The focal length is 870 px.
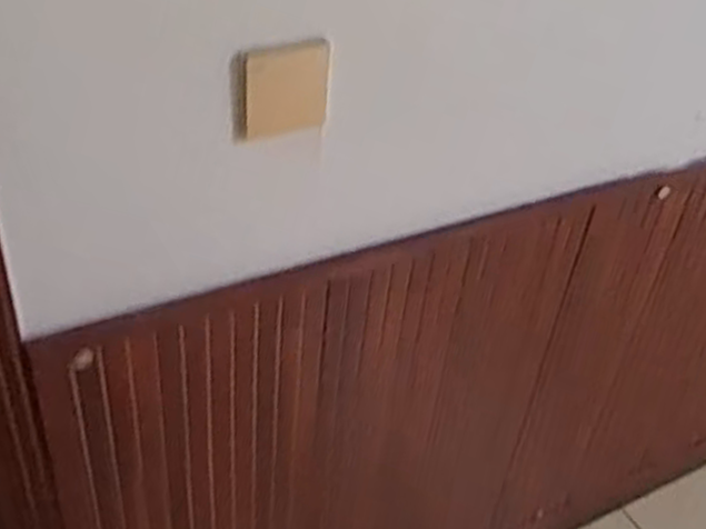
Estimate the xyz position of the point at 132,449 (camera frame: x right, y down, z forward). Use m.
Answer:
(-0.245, 0.207, 0.983)

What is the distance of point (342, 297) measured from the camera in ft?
3.37

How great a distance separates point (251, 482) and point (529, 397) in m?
0.51

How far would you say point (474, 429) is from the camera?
1.40 m

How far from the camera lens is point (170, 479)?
3.454 feet

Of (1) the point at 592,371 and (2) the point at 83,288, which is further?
(1) the point at 592,371

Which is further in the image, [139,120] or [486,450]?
[486,450]

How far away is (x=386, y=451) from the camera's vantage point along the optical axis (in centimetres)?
129.3

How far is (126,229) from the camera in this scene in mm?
846

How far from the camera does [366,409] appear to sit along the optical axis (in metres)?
1.19

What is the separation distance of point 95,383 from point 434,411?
0.55 metres

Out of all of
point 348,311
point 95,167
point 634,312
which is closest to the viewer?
point 95,167

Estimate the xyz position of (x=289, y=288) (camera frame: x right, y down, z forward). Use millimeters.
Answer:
(-70, 27, 971)

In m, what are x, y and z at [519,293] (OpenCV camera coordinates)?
(0.232, 0.041, 1.201)

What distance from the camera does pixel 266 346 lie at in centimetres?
101.0

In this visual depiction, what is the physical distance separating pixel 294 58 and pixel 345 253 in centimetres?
27.5

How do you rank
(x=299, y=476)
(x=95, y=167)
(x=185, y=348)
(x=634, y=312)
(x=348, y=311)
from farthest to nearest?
1. (x=634, y=312)
2. (x=299, y=476)
3. (x=348, y=311)
4. (x=185, y=348)
5. (x=95, y=167)

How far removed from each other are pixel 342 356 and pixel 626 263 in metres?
0.48

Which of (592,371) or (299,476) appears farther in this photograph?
(592,371)

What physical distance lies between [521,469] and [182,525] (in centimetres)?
68.4

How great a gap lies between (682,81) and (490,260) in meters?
0.34

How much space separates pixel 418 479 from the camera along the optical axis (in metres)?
1.41

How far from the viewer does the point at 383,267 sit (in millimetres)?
1038
